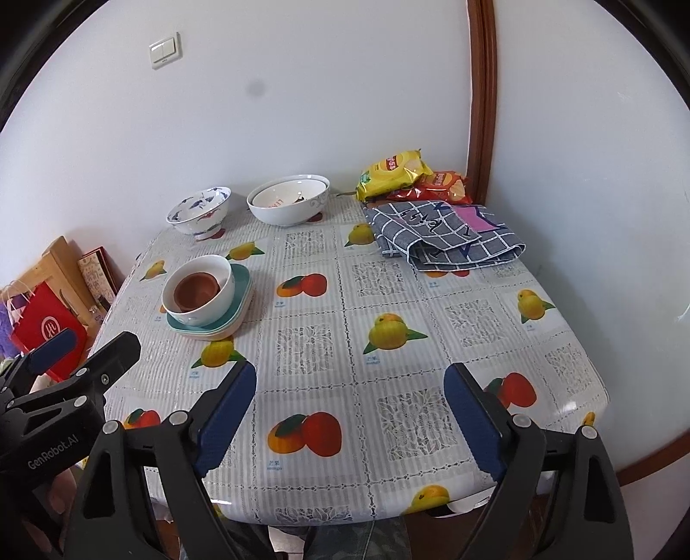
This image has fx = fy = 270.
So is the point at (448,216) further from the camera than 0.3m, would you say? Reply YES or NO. YES
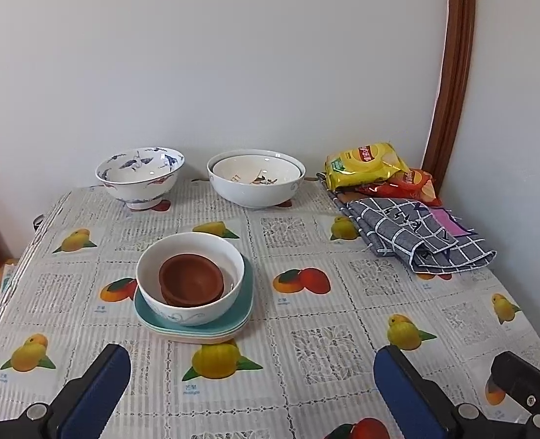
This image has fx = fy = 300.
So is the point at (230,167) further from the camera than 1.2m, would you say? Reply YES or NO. NO
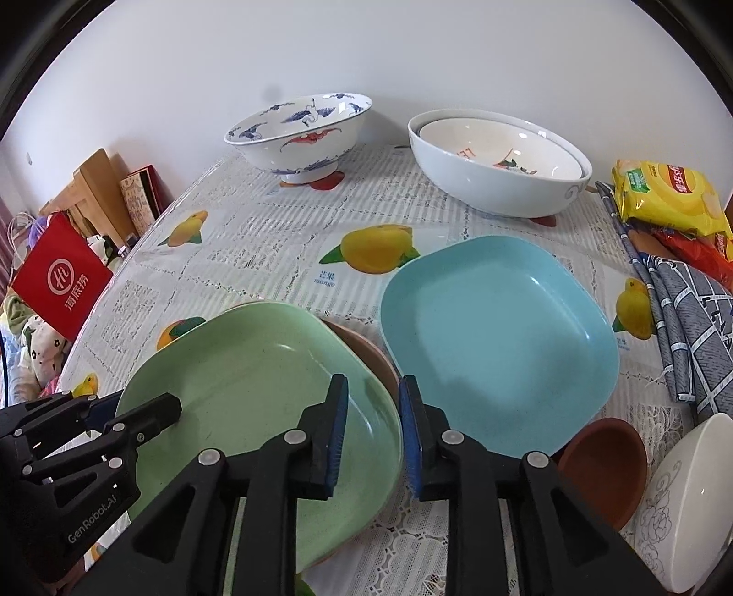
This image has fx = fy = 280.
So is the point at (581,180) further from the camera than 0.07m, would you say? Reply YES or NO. YES
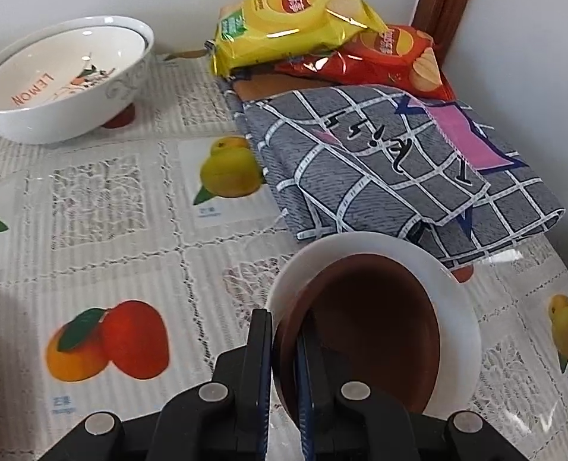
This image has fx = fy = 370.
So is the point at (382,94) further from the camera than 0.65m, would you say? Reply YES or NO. NO
